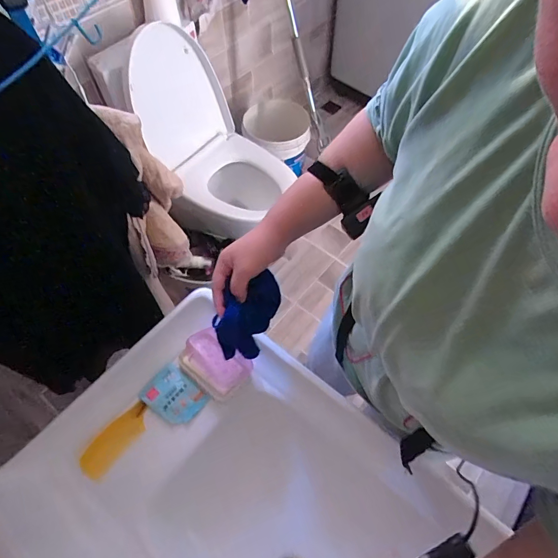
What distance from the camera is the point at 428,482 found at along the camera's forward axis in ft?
1.98

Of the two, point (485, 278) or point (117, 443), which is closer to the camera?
point (485, 278)

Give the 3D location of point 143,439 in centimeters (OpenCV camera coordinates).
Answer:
(-22.2, 26.3, 61.0)

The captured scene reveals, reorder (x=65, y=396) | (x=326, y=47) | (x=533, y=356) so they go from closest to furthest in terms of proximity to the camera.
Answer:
(x=533, y=356), (x=65, y=396), (x=326, y=47)

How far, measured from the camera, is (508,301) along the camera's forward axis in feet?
0.84

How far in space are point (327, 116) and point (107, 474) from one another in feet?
7.74

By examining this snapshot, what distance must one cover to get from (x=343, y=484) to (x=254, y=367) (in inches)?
10.44

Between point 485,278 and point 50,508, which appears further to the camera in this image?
point 50,508

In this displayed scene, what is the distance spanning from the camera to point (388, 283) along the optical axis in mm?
326

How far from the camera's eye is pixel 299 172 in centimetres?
183.4

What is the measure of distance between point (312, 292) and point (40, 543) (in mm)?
1317

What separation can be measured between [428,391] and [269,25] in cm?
198.5

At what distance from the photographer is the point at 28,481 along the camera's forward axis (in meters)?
0.54

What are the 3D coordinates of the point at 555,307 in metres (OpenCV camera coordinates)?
(0.176, 0.018, 0.234)

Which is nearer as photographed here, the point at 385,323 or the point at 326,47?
the point at 385,323

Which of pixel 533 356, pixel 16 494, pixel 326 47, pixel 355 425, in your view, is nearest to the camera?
pixel 533 356

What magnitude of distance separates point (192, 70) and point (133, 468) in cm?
135.8

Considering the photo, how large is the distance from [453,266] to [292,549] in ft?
2.01

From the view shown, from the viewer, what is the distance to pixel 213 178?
1522mm

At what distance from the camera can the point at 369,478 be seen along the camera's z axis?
656 mm

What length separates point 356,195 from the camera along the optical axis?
0.50 m

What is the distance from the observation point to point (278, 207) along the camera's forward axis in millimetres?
520

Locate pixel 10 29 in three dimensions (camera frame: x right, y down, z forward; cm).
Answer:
(-29.0, -27.0, 41.9)
